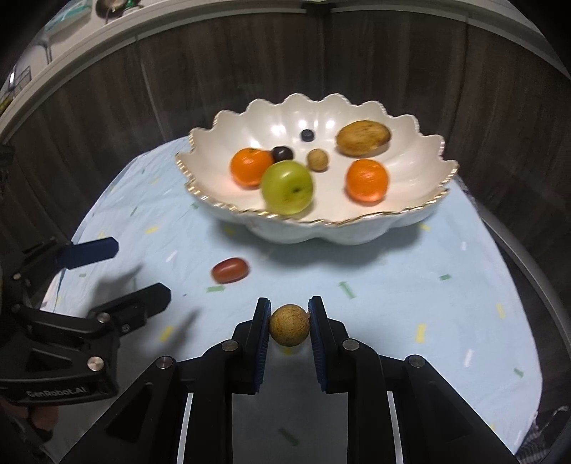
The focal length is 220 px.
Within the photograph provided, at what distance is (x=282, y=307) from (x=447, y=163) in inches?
7.79

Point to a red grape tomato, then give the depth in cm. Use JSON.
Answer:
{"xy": [230, 270], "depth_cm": 16.6}

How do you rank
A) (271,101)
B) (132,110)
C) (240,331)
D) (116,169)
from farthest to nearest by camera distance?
1. (271,101)
2. (116,169)
3. (132,110)
4. (240,331)

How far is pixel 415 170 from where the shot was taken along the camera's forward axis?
0.212 metres

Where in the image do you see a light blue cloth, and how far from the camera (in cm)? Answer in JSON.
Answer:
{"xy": [446, 303], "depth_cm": 13.9}

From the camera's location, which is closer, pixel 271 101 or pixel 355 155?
pixel 355 155

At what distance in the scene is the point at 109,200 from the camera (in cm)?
26.1

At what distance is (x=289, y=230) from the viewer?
0.129 m

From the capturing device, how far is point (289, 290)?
164mm

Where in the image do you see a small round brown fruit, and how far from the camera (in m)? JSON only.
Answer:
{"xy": [289, 325], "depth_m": 0.101}

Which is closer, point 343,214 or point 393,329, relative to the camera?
point 393,329

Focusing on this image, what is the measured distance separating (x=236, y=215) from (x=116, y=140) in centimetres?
45.6

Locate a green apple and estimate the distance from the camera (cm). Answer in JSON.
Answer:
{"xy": [287, 186], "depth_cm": 17.5}

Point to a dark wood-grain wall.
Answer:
[107,107]

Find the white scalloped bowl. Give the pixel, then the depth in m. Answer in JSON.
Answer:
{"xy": [410, 218], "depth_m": 0.138}

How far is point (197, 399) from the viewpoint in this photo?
47 mm

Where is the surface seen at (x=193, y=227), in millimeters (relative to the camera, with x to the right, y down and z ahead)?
(-99, -19, 213)

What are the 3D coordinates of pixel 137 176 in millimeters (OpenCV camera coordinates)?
(-258, -118, 295)

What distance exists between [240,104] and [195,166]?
1.210 ft

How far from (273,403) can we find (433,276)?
0.157 m

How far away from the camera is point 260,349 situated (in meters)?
0.079

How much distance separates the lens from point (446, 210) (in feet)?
0.661

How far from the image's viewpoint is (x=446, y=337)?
123mm
